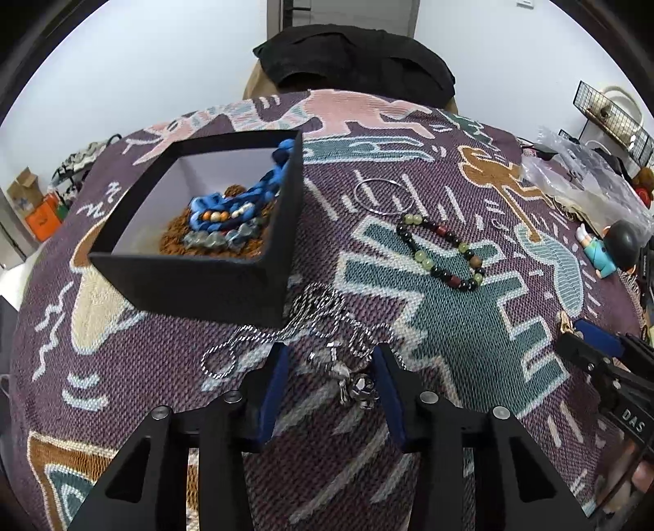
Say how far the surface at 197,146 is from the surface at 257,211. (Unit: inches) 3.4 in
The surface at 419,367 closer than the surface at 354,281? yes
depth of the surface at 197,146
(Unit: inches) 5.9 in
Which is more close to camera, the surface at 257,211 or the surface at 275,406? the surface at 275,406
